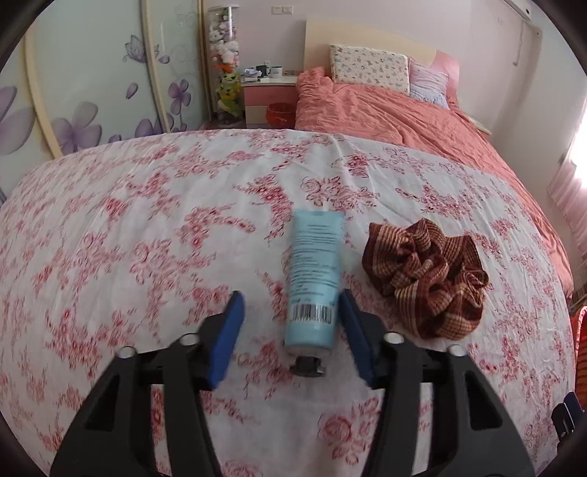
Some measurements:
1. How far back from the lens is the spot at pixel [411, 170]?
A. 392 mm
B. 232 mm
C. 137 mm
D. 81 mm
B. 232 mm
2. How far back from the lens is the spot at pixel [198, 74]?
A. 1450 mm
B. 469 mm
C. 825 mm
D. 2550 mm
A. 1450 mm
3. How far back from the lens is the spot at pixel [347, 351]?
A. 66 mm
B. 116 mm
B. 116 mm
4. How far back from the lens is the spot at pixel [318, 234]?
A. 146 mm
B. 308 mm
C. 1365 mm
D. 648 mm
A. 146 mm
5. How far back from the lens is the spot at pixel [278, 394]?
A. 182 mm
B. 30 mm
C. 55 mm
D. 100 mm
D. 100 mm
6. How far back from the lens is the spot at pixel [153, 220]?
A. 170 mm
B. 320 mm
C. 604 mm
A. 170 mm
